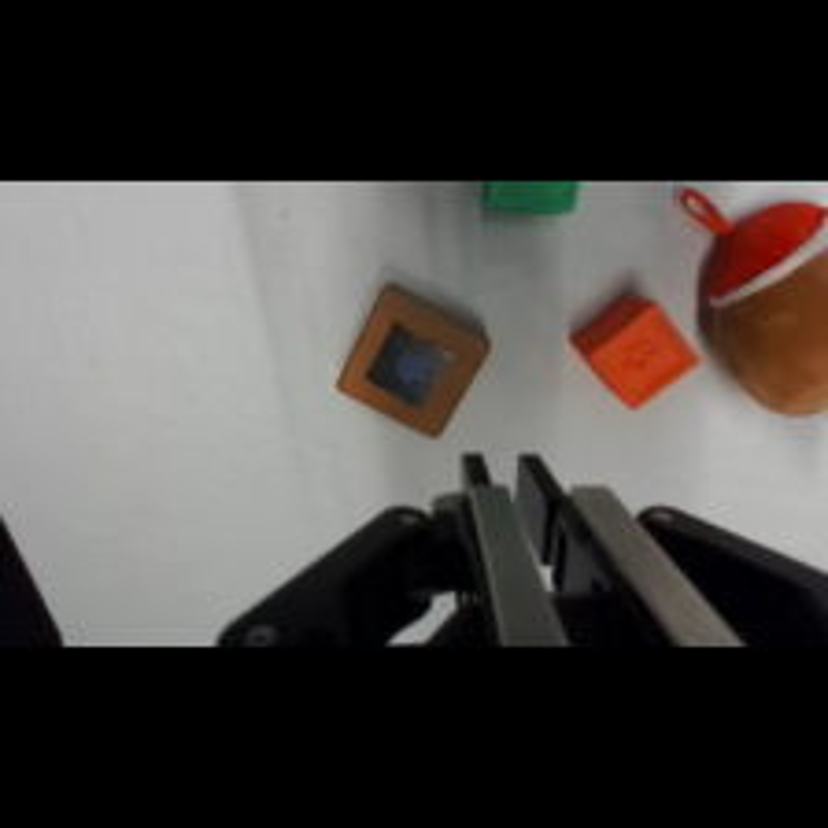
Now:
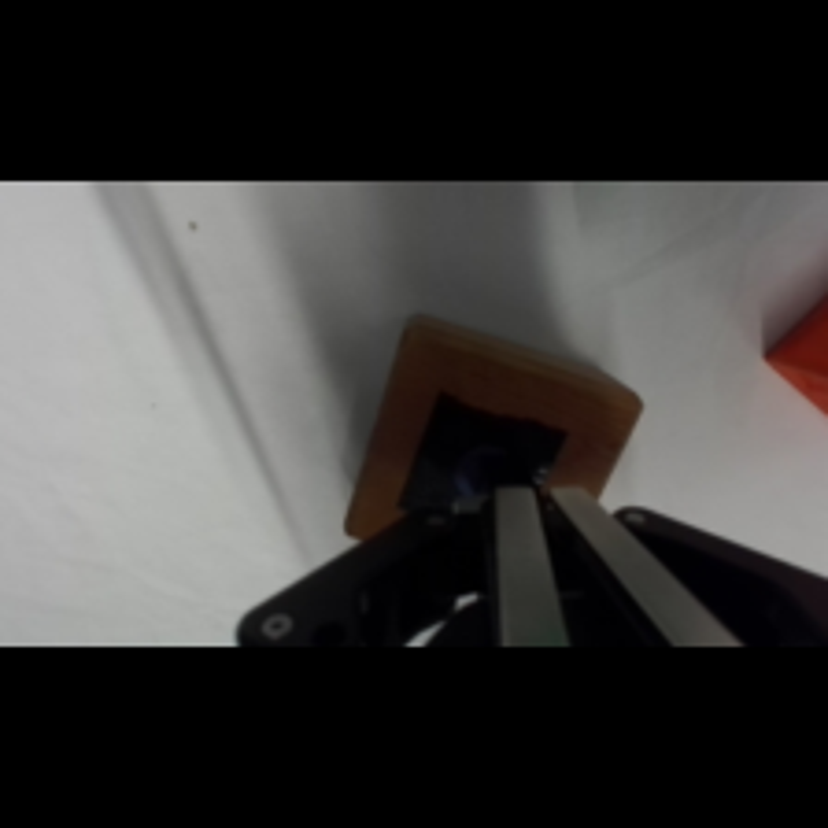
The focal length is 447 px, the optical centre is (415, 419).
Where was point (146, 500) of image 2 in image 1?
[223, 360]
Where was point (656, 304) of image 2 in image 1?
[516, 301]
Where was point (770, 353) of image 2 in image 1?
[573, 338]
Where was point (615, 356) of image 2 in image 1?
[493, 324]
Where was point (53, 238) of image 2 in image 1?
[207, 205]
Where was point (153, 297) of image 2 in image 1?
[254, 247]
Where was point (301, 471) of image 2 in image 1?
[315, 358]
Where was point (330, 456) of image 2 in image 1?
[333, 353]
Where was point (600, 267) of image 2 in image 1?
[490, 276]
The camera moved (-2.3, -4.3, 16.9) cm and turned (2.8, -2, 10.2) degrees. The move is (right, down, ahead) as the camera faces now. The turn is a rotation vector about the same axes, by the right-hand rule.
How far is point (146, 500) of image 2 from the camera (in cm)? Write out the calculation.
In image 1: (223, 360)
Lens distortion: small
Corrected for the turn = (223, 360) rotated by (-2.8, 2, -10.2) degrees = (236, 416)
Shift in x = 236 − 146 = 90 px
Pixels from centre = 236 − 415 = -179 px
Depth = (focal length × move right − pixels from centre × move ahead) ÷ shift = (447 × (-2.3) − (-179) × 16.9) ÷ 90 = (-1028.1 − (-3025.1)) ÷ 90 = 1997 ÷ 90 = 22.2 cm
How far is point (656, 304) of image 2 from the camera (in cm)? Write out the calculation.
In image 1: (516, 301)
Lens distortion: small
Corrected for the turn = (516, 301) rotated by (-2.8, 2, -10.2) degrees = (511, 306)
Shift in x = 511 − 656 = -145 px
Pixels from centre = 511 − 415 = 96 px
Depth = (focal length × move right − pixels from centre × move ahead) ÷ shift = (447 × (-2.3) − 96 × 16.9) ÷ (-145) = (-1028.1 − 1622.4) ÷ (-145) = -2650.5 ÷ (-145) = 18.3 cm
